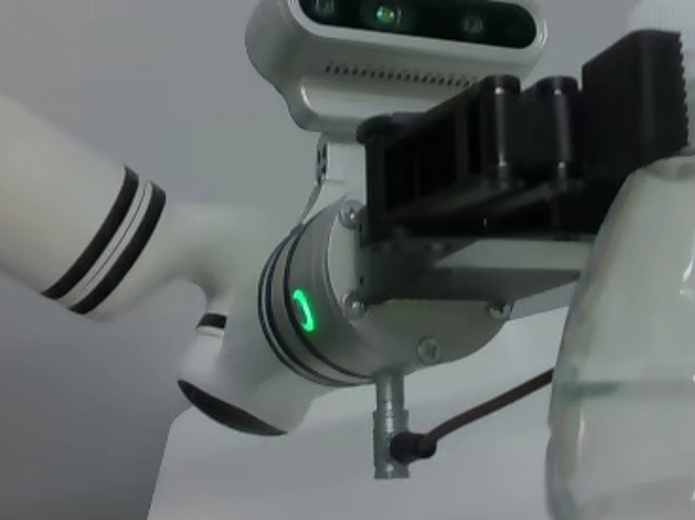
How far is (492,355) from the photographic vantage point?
74.7 centimetres

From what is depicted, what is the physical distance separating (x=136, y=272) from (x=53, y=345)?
41.9 centimetres

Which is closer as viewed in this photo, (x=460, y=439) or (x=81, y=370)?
(x=460, y=439)

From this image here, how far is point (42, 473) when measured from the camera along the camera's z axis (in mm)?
817

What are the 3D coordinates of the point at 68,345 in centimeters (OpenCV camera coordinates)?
(-18.4, 5.6, 78.7)

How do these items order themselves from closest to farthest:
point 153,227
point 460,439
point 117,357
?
1. point 153,227
2. point 460,439
3. point 117,357

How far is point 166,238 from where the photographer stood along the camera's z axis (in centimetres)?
39.4

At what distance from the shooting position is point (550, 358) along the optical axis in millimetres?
723

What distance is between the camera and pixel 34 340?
78.4cm

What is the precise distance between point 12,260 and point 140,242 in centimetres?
4.0

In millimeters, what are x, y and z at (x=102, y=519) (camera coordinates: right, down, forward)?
(-170, 181, 831)

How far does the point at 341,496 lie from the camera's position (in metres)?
0.638

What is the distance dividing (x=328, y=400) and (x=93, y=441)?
17.5 cm

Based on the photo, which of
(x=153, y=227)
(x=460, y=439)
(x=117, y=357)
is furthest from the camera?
(x=117, y=357)

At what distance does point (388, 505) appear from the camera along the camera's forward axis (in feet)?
2.016

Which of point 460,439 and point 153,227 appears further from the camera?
point 460,439

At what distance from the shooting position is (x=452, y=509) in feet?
1.955

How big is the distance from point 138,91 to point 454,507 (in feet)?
1.094

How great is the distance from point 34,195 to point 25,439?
0.466 m

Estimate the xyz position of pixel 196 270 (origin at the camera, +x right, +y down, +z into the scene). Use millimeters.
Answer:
(-52, 3, 405)

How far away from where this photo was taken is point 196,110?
0.744 meters

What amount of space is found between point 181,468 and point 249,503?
0.078 m
